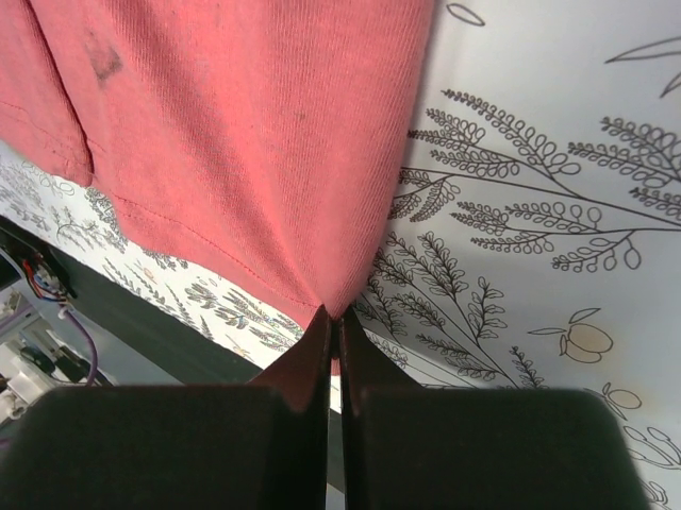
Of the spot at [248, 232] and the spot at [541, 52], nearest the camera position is the spot at [541, 52].
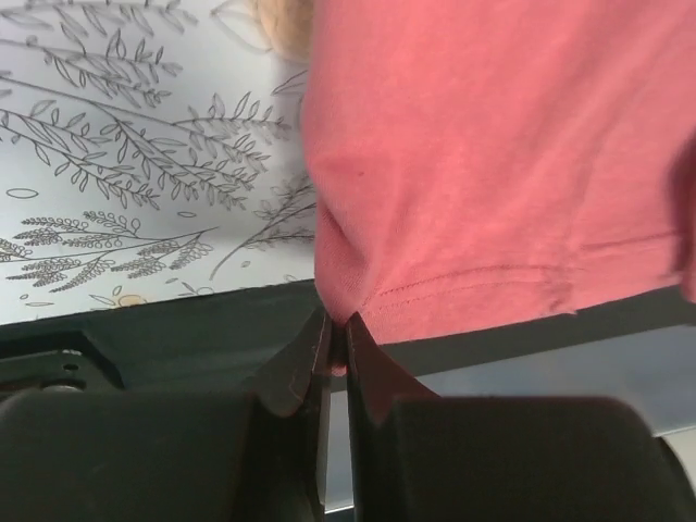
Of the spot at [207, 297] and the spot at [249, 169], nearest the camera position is the spot at [249, 169].
